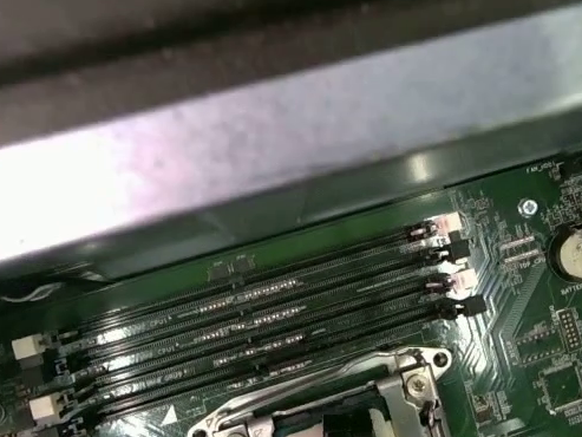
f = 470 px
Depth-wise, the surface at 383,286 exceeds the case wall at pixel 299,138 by 5.7 inches.
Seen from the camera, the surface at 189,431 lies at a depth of 6.6 inches.
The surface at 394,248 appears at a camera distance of 6.9 inches.
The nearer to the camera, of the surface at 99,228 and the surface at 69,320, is the surface at 99,228.
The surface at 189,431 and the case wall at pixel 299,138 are 6.5 inches apart.
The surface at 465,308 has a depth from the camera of 6.3 inches.
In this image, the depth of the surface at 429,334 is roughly 6.9 inches.
